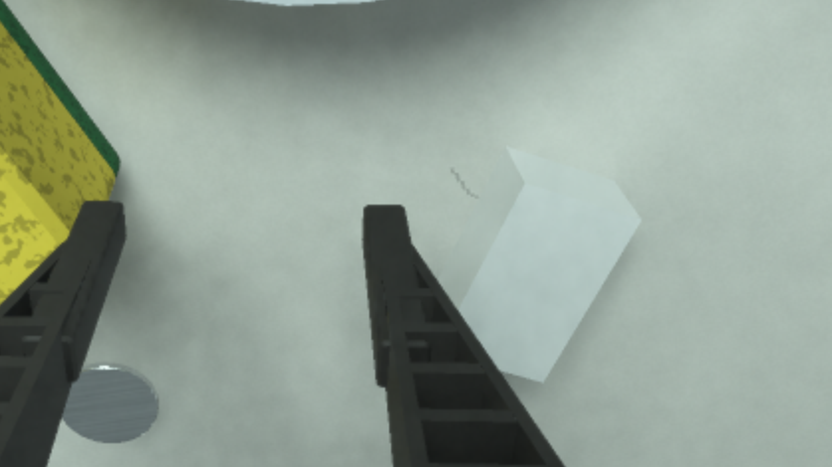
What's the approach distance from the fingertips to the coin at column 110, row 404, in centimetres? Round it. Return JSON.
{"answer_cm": 3}
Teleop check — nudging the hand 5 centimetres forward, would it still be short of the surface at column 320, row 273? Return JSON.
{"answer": false}
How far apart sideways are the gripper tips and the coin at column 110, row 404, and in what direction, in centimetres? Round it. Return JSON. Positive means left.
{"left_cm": 4}
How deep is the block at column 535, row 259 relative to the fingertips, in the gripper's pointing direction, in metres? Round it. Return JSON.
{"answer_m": 0.02}
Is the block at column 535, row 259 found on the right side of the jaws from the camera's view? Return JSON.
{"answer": true}
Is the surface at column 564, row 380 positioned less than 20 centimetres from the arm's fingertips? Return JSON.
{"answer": true}
